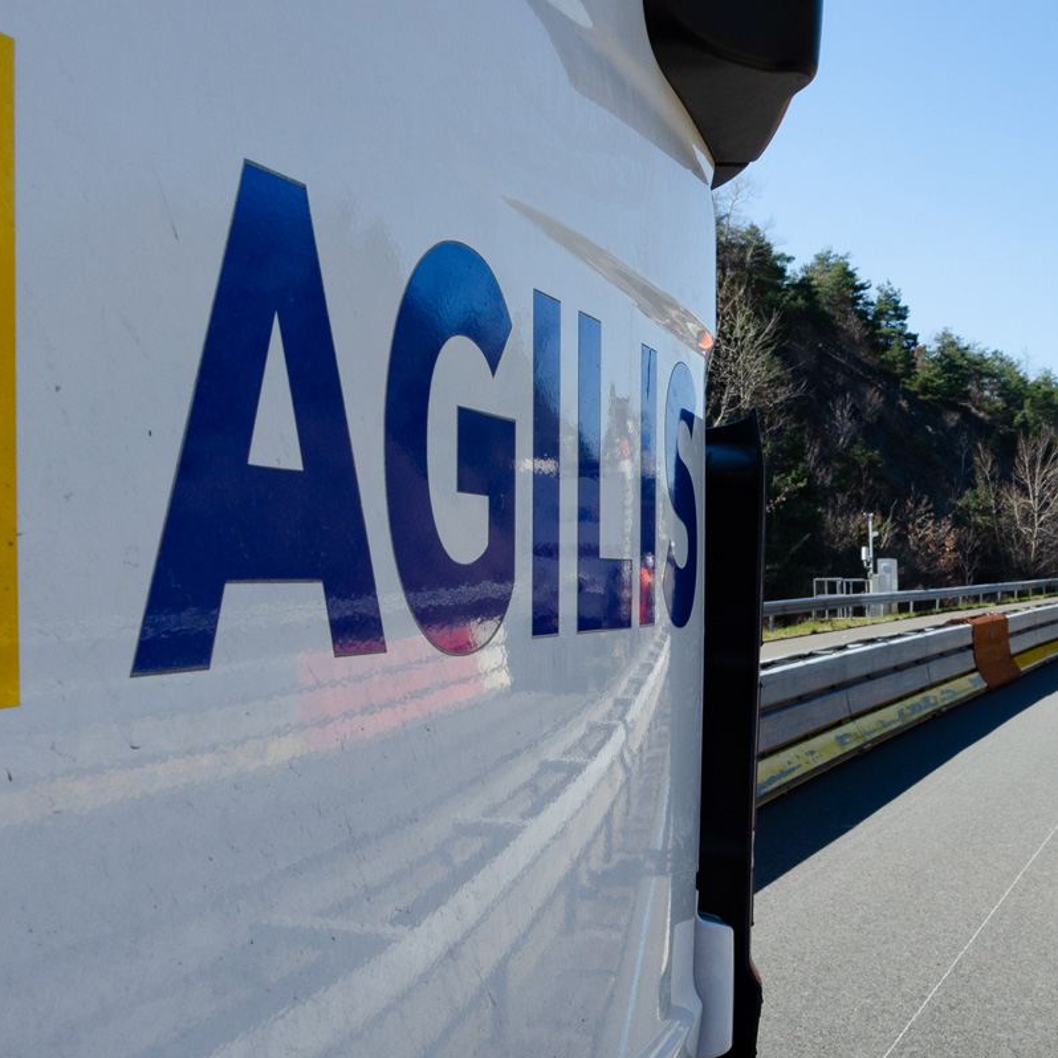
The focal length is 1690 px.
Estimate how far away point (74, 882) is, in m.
0.943
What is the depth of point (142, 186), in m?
0.971
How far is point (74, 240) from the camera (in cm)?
94.6
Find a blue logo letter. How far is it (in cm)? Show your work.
Position in the image: (222, 470)
Endpoints: (202, 668), (283, 179)
Size in the image = √((283 - 202)² + (668 - 179)²) = 496 px
Real size ≈ 30.0 cm
Distance from the camera = focal length × real size / size in the image = 1690 × 30.0 / 496 = 102.2 cm
